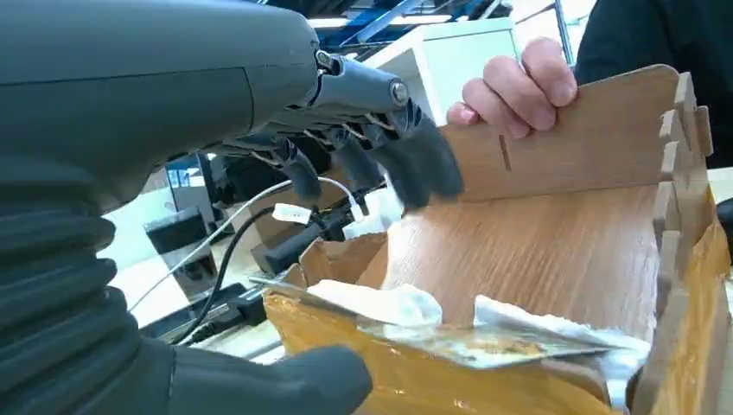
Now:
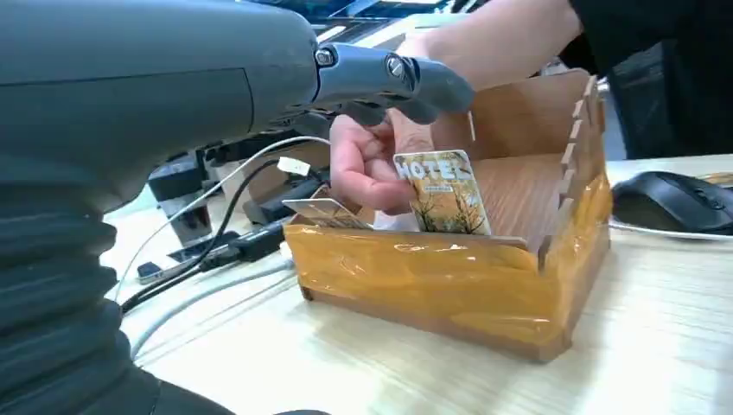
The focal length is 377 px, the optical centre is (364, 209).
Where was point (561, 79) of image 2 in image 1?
[635, 82]
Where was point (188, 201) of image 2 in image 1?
[189, 250]
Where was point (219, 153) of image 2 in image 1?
[226, 195]
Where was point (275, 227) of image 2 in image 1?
[279, 281]
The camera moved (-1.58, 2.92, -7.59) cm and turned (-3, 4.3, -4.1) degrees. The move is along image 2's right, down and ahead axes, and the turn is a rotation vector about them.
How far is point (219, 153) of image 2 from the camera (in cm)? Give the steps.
In image 1: (226, 195)
Lens distortion: small
Without the rotation = (226, 195) rotated by (3, -4.3, 4.1) degrees = (194, 163)
Disparity in x = 194 - 219 = -25 px
Pixels from centre = 194 - 364 = -170 px
Depth = (focal length * move right - pixels from centre * move ahead) / disparity = (377 * (-1.58) - (-170) * (-7.59)) / (-25) = (-595.66 - 1290.3) / (-25) = -1885.96 / (-25) = 75.4 cm
